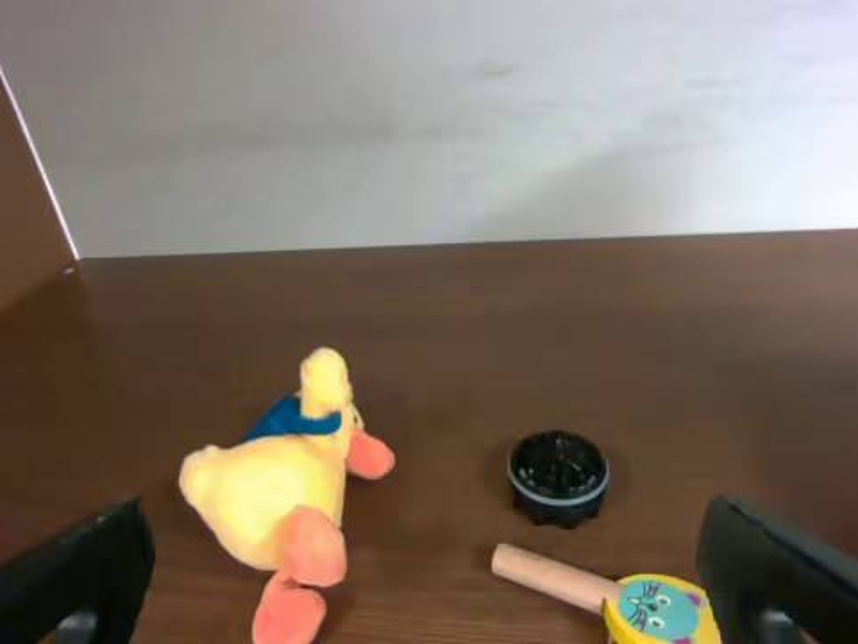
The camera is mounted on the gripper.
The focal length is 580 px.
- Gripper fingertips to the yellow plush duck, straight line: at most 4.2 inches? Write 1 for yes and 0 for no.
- 0
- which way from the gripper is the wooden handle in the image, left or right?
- right
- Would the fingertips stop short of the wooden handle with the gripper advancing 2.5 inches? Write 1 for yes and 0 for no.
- 1
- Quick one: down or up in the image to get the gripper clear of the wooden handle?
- up
